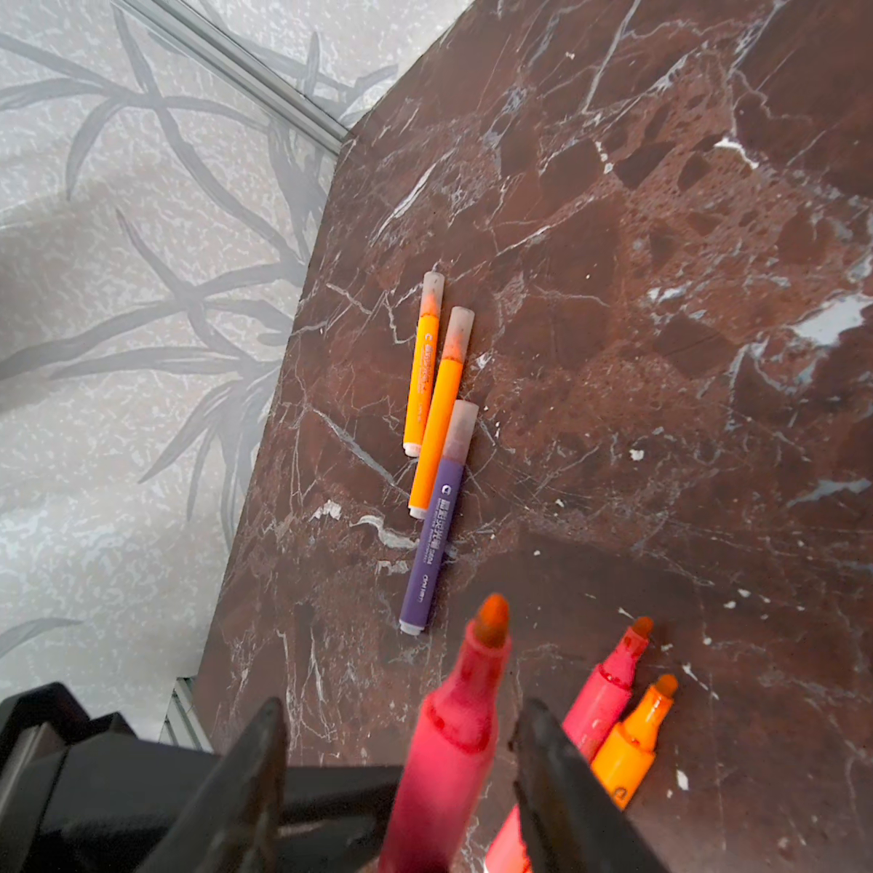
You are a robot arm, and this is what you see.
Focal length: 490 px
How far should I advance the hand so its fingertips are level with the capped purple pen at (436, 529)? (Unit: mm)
175 mm.
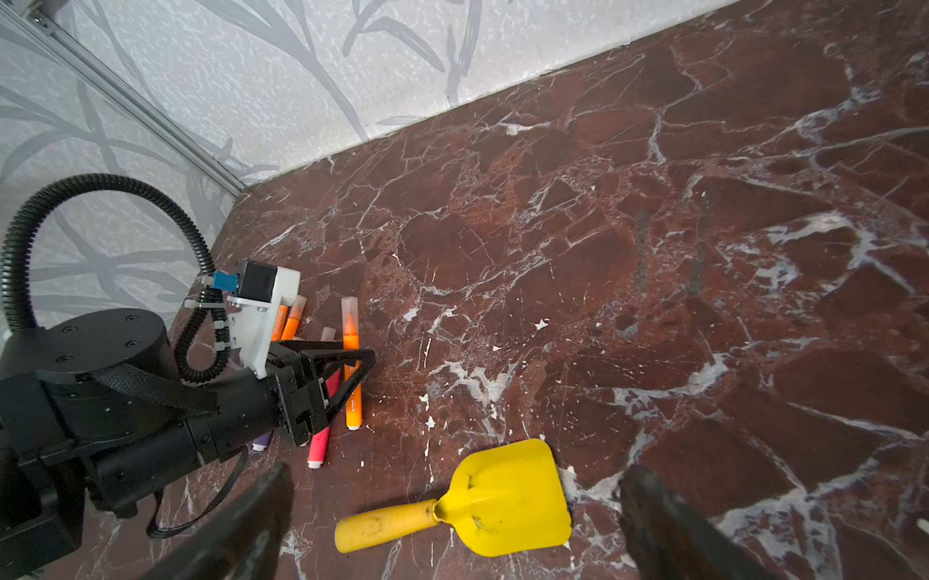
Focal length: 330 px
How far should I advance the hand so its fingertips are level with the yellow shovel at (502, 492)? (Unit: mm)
98 mm.
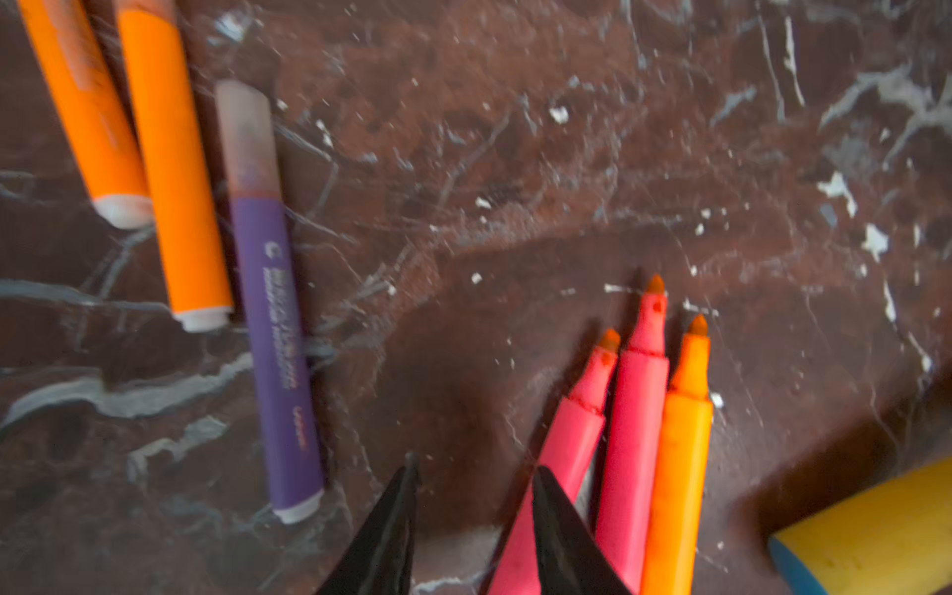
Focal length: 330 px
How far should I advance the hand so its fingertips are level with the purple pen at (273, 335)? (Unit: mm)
29 mm.
